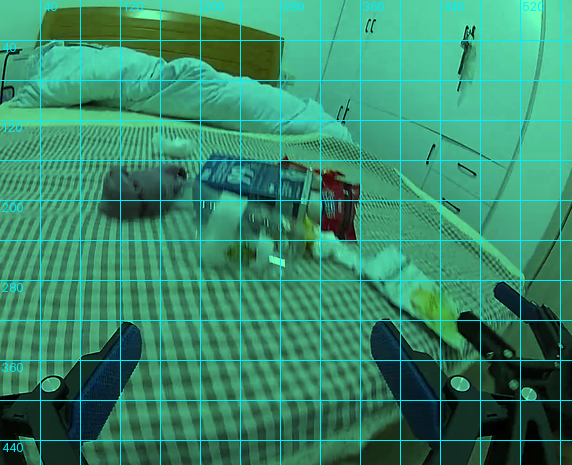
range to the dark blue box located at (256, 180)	0.327 m
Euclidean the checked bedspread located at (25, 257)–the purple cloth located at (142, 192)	0.149 m
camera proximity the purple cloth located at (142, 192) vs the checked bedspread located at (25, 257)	the checked bedspread
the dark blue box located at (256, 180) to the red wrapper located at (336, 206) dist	0.150 m
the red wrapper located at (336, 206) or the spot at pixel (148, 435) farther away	the red wrapper located at (336, 206)
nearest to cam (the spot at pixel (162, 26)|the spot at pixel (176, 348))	the spot at pixel (176, 348)
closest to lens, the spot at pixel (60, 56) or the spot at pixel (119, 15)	the spot at pixel (60, 56)
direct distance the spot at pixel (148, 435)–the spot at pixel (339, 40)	2.547 m
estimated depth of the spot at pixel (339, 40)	1.951 m
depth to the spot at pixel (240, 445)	0.141 m
